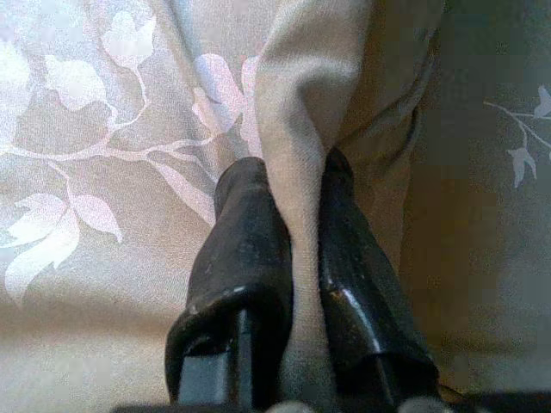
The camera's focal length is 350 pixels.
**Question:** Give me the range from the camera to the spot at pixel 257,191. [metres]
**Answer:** 0.065 metres

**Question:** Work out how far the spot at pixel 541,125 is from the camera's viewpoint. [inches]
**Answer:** 8.7 inches

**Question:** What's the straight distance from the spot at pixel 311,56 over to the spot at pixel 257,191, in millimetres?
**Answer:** 33 millimetres

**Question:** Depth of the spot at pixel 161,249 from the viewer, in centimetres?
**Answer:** 9.4 centimetres

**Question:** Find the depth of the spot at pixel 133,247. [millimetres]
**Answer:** 95 millimetres

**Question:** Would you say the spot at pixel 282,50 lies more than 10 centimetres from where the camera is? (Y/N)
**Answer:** N

